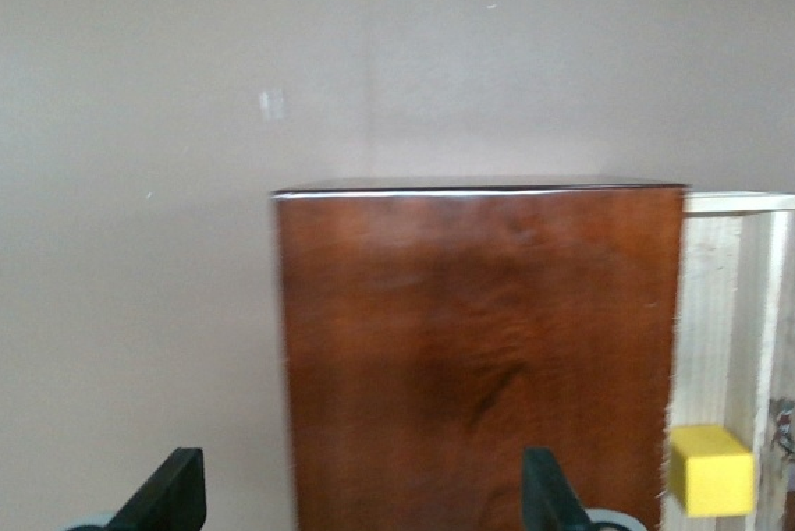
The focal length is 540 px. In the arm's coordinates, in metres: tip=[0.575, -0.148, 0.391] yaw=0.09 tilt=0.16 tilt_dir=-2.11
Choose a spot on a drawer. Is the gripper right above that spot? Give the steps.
Drawer: pixel (727, 328)
Spot straight below the gripper: (407, 298)
Gap right in the image ≈ 0.255 m
Gap up in the image ≈ -0.054 m
Image right, in the arm's axes = (cos(yaw), sin(yaw)) = (cos(0.09), sin(0.09)) = (0.996, 0.090)
Image up, in the arm's axes = (-sin(yaw), cos(yaw)) = (-0.090, 0.996)
Move = gap right × image right + gap up × image up = 0.255 × (0.996, 0.090) + (-0.054) × (-0.090, 0.996) = (0.259, -0.031) m
Goal = tip + move = (0.575, -0.148) + (0.259, -0.031) = (0.834, -0.179) m
Length of the move = √(0.259² + (-0.031)²) = 0.261 m
Lined up (within 0.02 m)? 0.261 ≥ 0.02, so no
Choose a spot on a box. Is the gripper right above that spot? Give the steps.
Box: pixel (476, 370)
Spot straight below the gripper: (407, 298)
Gap right in the image ≈ 0.045 m
Gap up in the image ≈ -0.048 m
Image right, in the arm's axes = (cos(yaw), sin(yaw)) = (cos(0.09), sin(0.09)) = (0.996, 0.090)
Image up, in the arm's axes = (-sin(yaw), cos(yaw)) = (-0.090, 0.996)
Move = gap right × image right + gap up × image up = 0.045 × (0.996, 0.090) + (-0.048) × (-0.090, 0.996) = (0.049, -0.044) m
Goal = tip + move = (0.575, -0.148) + (0.049, -0.044) = (0.624, -0.192) m
Length of the move = √(0.049² + (-0.044)²) = 0.066 m
Lined up (within 0.02 m)? 0.066 ≥ 0.02, so no
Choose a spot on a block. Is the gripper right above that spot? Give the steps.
Block: pixel (710, 470)
Spot straight below the gripper: (407, 298)
Gap right in the image ≈ 0.221 m
Gap up in the image ≈ -0.142 m
Image right, in the arm's axes = (cos(yaw), sin(yaw)) = (cos(0.09), sin(0.09)) = (0.996, 0.090)
Image up, in the arm's axes = (-sin(yaw), cos(yaw)) = (-0.090, 0.996)
Move = gap right × image right + gap up × image up = 0.221 × (0.996, 0.090) + (-0.142) × (-0.090, 0.996) = (0.233, -0.122) m
Goal = tip + move = (0.575, -0.148) + (0.233, -0.122) = (0.808, -0.270) m
Length of the move = √(0.233² + (-0.122)²) = 0.263 m
Lined up (within 0.02 m)? 0.263 ≥ 0.02, so no
